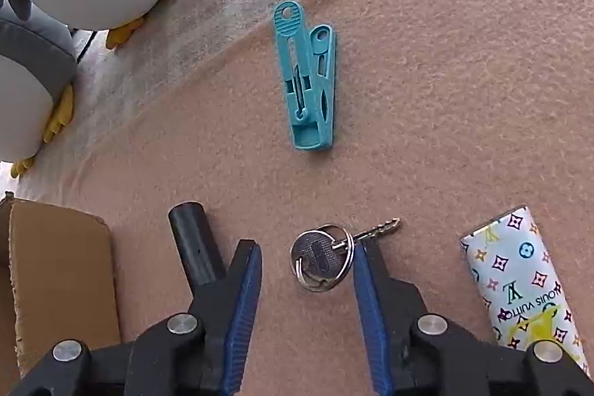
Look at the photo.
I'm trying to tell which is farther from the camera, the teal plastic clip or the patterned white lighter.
teal plastic clip
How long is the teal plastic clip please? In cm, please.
5.3
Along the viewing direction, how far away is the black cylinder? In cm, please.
15.6
